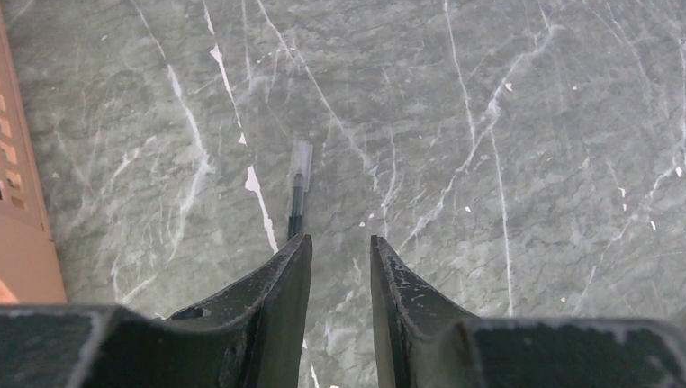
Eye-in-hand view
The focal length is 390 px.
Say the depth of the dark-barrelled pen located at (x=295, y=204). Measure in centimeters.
About 30.3 cm.
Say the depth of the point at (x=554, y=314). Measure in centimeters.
About 30.9 cm.
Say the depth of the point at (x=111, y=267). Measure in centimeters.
About 27.1 cm.
